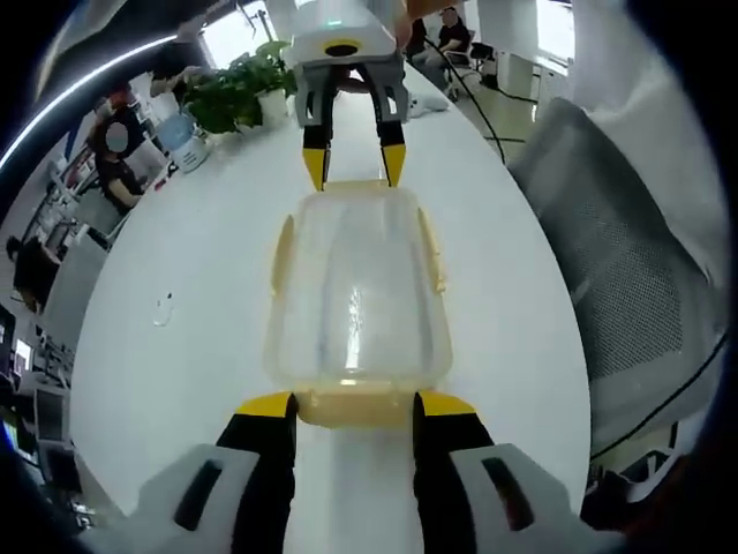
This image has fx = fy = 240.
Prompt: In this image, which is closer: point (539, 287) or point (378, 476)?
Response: point (378, 476)

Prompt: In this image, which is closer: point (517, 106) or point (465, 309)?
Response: point (465, 309)

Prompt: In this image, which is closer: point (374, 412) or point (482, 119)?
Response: point (374, 412)

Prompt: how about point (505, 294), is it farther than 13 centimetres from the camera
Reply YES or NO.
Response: YES

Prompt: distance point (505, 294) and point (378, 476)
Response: 22.4 centimetres

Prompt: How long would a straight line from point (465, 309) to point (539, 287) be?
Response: 10.1 centimetres

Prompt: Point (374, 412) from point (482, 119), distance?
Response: 276.3 centimetres

